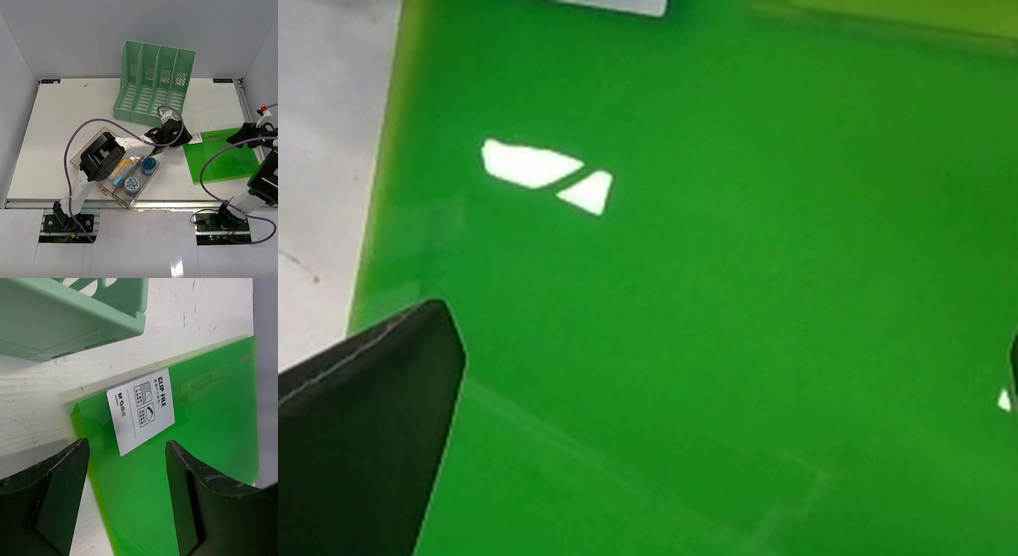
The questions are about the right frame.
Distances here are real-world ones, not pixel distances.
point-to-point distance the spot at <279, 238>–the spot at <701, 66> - 16.5 centimetres
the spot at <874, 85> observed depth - 24.8 centimetres
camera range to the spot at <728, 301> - 26.9 centimetres
